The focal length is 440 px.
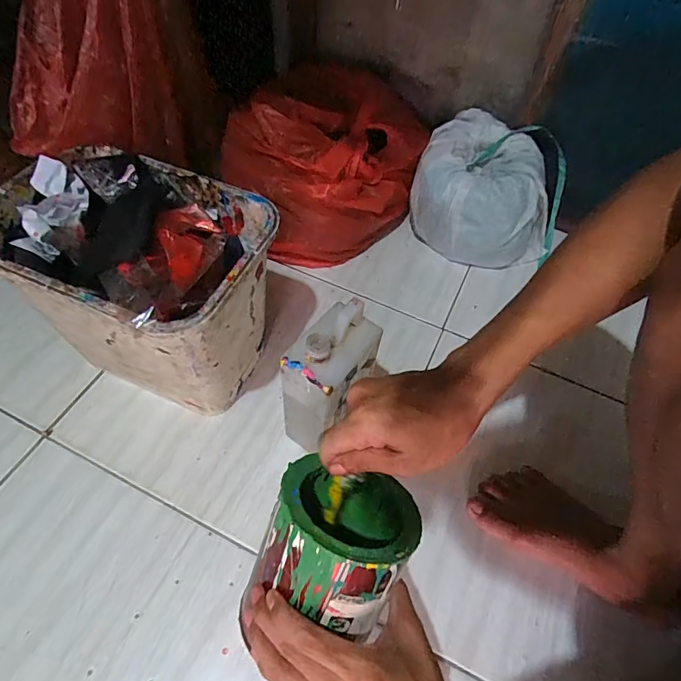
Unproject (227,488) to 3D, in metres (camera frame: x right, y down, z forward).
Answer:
(-0.136, 0.178, 0.537)

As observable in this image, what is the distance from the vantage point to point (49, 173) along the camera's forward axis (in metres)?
0.47

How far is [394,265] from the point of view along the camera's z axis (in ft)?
2.52

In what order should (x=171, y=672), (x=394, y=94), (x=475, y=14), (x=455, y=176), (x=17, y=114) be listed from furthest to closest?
(x=394, y=94) > (x=475, y=14) > (x=455, y=176) > (x=17, y=114) > (x=171, y=672)

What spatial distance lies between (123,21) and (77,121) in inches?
4.40

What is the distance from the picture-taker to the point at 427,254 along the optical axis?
2.560ft

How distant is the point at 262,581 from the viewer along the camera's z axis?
329mm

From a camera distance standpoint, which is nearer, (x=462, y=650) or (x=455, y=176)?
(x=462, y=650)

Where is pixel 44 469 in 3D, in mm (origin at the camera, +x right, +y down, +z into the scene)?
(-356, 155, 535)

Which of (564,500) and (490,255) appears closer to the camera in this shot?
(564,500)

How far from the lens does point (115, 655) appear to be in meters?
0.44

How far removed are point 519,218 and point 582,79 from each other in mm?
232

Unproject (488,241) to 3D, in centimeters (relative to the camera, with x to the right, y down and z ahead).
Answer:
(23.1, -15.4, 69.5)

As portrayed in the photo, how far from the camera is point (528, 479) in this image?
0.55 meters

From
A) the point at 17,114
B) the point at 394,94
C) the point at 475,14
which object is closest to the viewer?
the point at 17,114

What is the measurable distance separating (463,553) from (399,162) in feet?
1.88

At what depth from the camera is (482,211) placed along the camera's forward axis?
0.66 metres

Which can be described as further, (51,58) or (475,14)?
(475,14)

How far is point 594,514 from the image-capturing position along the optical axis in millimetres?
516

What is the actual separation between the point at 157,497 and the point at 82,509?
0.08 m

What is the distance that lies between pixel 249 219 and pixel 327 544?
34.8cm

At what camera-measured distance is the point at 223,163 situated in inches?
26.63

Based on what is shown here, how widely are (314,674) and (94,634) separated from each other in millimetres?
286
